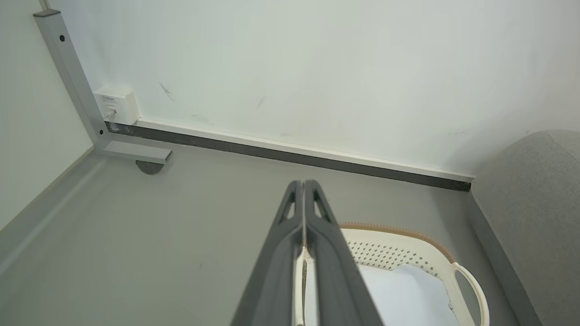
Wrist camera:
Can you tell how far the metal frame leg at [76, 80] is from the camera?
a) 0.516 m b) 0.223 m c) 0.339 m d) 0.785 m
a
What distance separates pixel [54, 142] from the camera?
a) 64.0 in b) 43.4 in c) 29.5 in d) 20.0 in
d
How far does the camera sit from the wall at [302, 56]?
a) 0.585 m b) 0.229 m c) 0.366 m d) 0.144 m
a
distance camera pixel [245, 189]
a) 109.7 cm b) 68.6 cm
b
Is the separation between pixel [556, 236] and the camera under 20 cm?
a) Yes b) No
b
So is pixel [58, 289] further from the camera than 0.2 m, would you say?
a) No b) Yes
b
